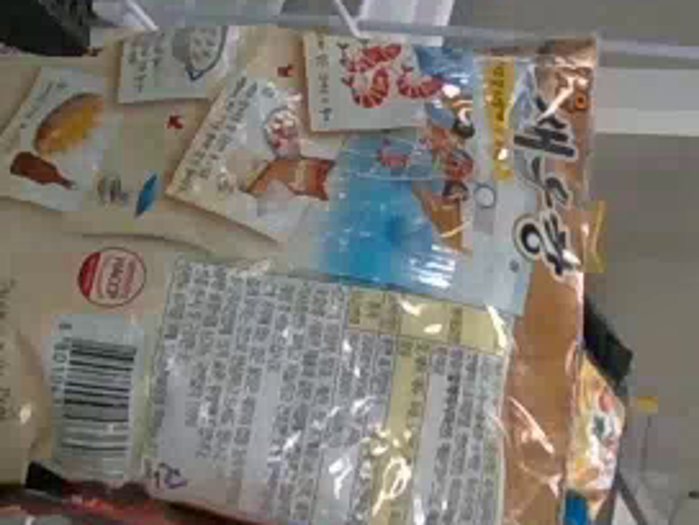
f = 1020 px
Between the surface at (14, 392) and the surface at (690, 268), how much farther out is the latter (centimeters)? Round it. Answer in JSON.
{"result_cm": 132}
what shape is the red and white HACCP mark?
round, like a circle
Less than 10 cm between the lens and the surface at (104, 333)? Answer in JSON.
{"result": false}
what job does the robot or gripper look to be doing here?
It looks like it's handling or picking up a packaged snack bag.
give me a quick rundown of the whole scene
A shiny snack bag with Korean text fills most of the view, turned sideways so its back shows a barcode, a text panel and shrimp pictures. Dark gripper-like parts show at the edges, and another colorful package is partly visible at the lower right. The background is mostly plain grey and blurry.
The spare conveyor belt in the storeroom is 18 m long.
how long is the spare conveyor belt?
The spare conveyor belt is 18 m long.
